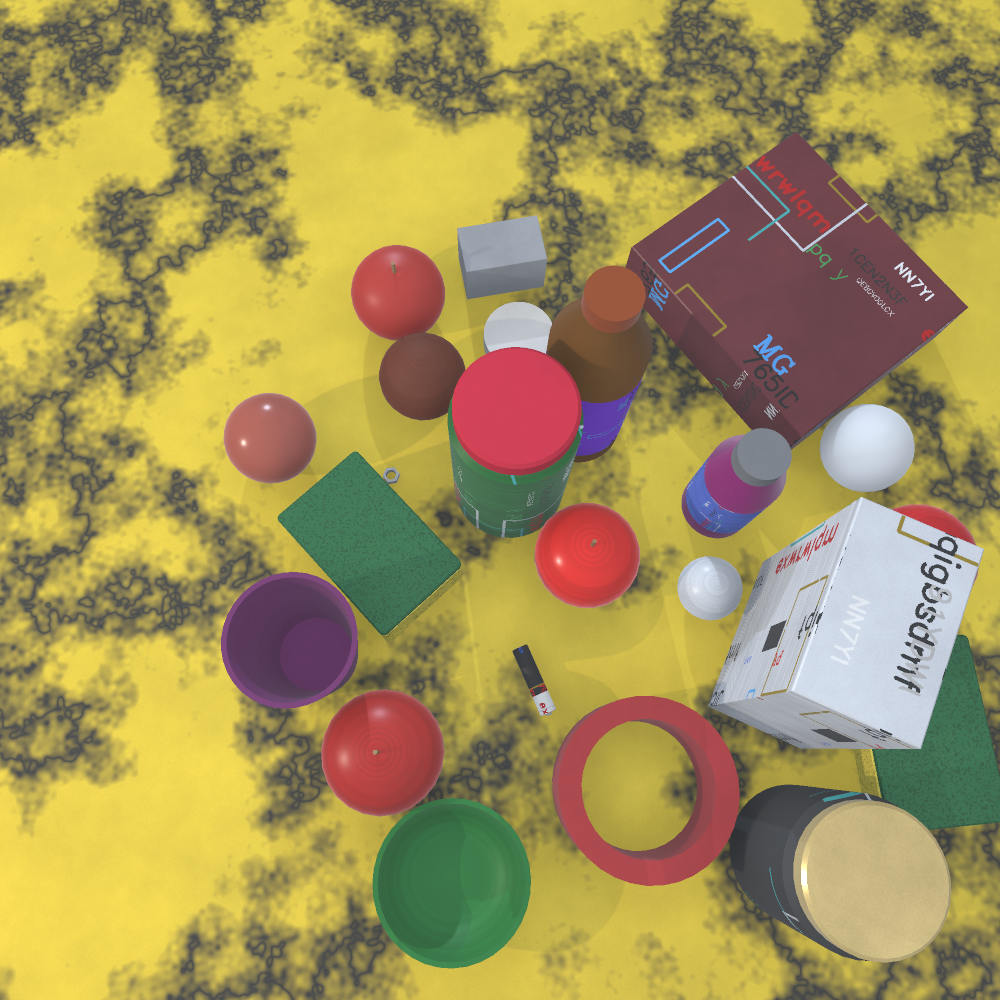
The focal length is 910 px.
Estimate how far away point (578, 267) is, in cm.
65.1
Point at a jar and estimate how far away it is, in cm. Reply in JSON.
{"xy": [842, 870], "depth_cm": 43.1}
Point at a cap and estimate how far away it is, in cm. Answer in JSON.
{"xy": [517, 327], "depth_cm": 62.0}
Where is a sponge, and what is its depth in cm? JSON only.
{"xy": [372, 545], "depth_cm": 55.4}
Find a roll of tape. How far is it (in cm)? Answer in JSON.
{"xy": [707, 808], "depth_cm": 52.5}
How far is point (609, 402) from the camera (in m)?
0.508
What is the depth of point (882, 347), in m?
0.586
